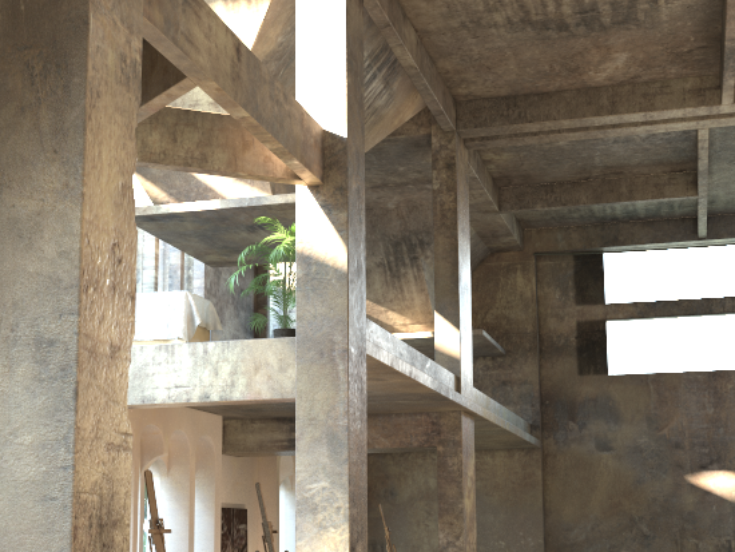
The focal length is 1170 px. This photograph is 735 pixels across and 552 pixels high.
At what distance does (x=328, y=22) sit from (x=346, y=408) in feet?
14.8

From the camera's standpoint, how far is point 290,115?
40.7ft

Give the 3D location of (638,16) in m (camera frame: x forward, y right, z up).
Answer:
(17.67, 4.04, 3.85)

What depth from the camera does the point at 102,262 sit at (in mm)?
6373

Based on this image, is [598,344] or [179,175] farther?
[598,344]

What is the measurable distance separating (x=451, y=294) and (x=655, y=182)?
721cm

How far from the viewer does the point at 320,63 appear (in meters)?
13.7

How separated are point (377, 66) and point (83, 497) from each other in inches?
528

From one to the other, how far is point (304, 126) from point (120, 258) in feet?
21.2

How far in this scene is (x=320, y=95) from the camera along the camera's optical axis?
13.6m

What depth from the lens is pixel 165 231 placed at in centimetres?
1719

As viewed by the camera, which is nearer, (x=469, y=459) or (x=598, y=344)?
(x=469, y=459)

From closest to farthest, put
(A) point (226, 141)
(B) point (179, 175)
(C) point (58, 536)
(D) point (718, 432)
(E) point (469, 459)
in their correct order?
(C) point (58, 536)
(A) point (226, 141)
(B) point (179, 175)
(E) point (469, 459)
(D) point (718, 432)

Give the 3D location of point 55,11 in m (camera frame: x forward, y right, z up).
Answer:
(6.52, -1.69, 1.43)

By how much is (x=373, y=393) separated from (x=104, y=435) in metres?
11.2

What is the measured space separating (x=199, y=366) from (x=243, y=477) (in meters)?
8.74

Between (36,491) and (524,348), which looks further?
(524,348)

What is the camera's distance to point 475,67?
19.5 metres

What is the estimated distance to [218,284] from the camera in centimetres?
2166

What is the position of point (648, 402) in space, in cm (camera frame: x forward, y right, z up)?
(2823, 683, -308)

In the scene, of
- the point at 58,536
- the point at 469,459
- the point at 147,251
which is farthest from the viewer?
the point at 469,459

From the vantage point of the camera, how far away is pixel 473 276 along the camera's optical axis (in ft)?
97.6

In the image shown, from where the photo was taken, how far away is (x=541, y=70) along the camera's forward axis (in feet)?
64.4
